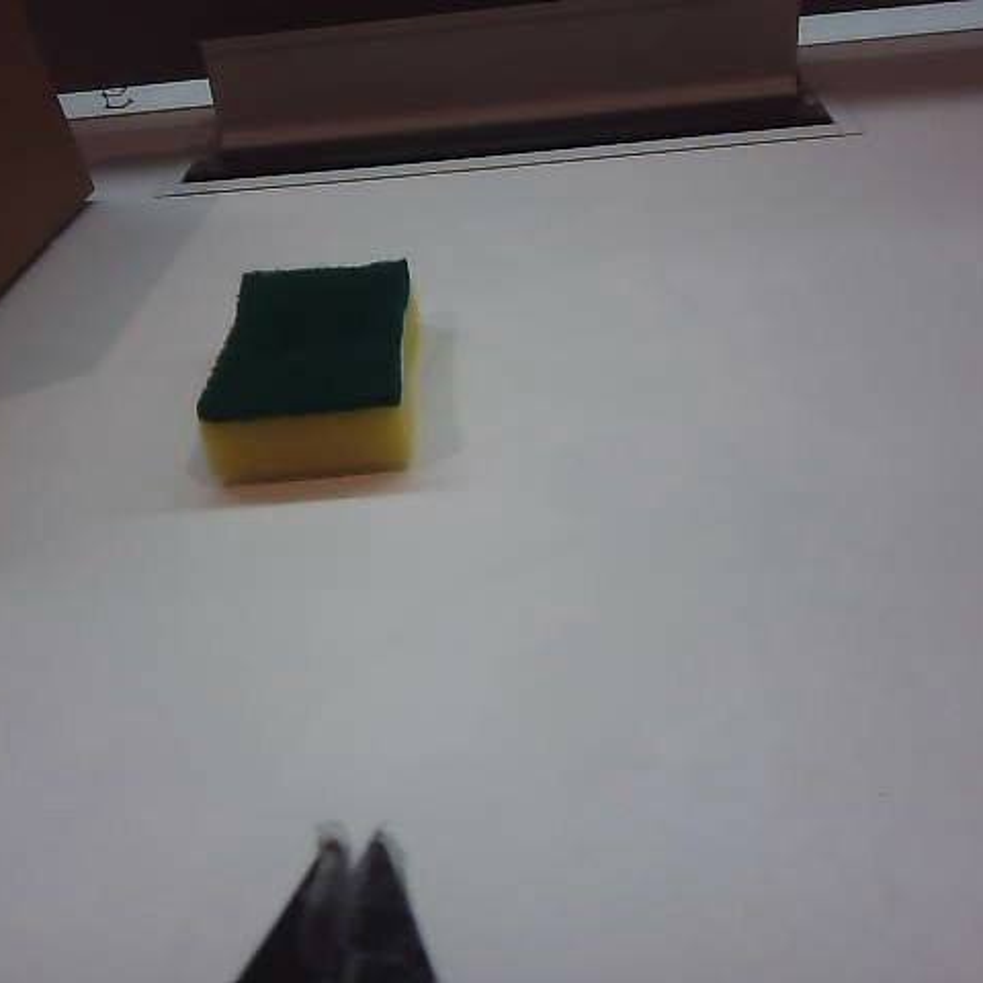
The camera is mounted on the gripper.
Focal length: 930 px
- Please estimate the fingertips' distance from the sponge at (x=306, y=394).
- Approximately 233 millimeters.
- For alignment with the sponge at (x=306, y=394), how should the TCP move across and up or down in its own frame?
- 44 millimeters left / 56 millimeters down.
